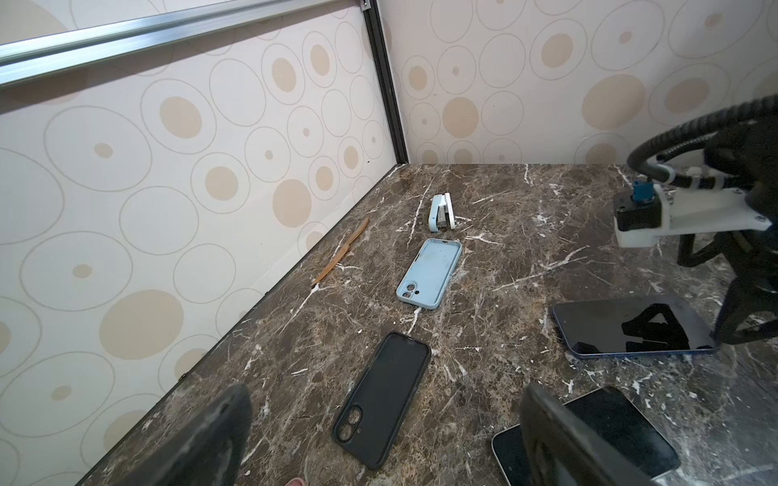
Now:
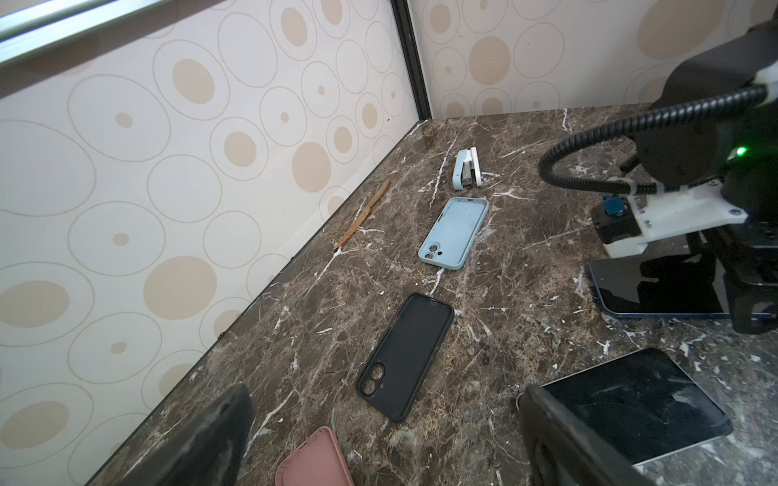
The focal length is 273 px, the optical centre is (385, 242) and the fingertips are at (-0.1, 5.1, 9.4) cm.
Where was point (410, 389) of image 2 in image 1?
[388, 433]
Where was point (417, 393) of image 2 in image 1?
[395, 437]
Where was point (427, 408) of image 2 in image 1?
[405, 453]
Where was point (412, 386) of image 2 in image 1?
[390, 429]
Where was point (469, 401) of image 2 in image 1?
[447, 444]
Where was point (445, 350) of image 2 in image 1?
[423, 390]
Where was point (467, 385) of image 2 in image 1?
[444, 427]
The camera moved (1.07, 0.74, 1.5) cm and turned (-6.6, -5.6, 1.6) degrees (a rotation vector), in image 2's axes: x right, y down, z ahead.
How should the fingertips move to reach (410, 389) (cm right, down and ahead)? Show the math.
Match in image 1: (388, 433)
Lens distortion: small
Without the rotation = (388, 433) rotated by (6.6, 5.6, -1.6) degrees = (418, 390)
Disparity in x = 418 - 410 = 8 px, too small to triangulate
Depth by eye ~ 31.9 cm
Right of the camera ~ 2.9 cm
Down from the camera ~ 16.1 cm
Offset = (right, down, depth) - fingertips = (2.9, 16.1, 31.9) - (-0.1, 5.1, 9.4) = (3.0, 11.0, 22.5) cm
Between the fingers? no
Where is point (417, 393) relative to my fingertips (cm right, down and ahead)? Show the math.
Match in image 1: (395, 437)
Lens distortion: small
Without the rotation = (395, 437) rotated by (6.6, 5.6, -1.6) degrees = (425, 394)
Disparity in x = 425 - 417 = 8 px, too small to triangulate
Depth by eye ~ 31.5 cm
Right of the camera ~ 3.8 cm
Down from the camera ~ 16.3 cm
Offset = (right, down, depth) - fingertips = (3.8, 16.3, 31.5) - (-0.1, 5.1, 9.4) = (3.9, 11.2, 22.1) cm
Between the fingers? no
